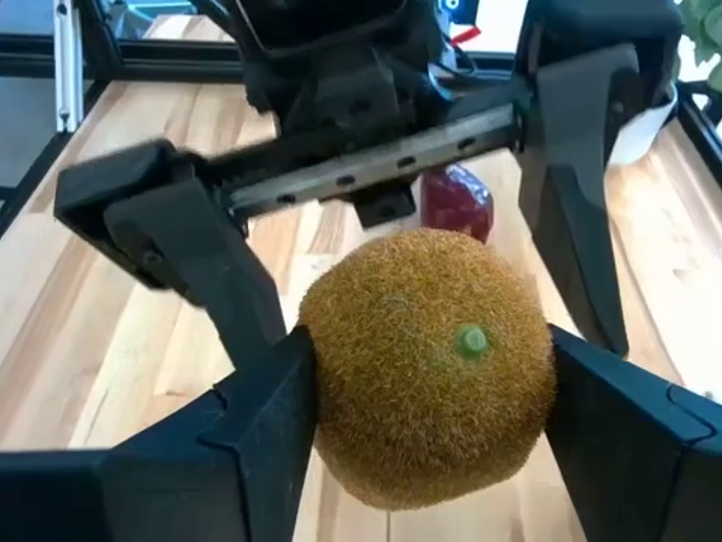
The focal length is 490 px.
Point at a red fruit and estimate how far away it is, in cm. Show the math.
Pixel: (458, 197)
Opposite edges: (422, 190), (492, 209)
Apparent size = sqrt((492 - 422)^2 + (209 - 190)^2) = 73 px
Physical size: about 6.3 cm
Depth = focal length * physical size / apparent size = 490 * 6.3 / 73 = 42.3 cm
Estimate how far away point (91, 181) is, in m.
0.13
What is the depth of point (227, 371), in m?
0.37
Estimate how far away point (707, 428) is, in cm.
6.0
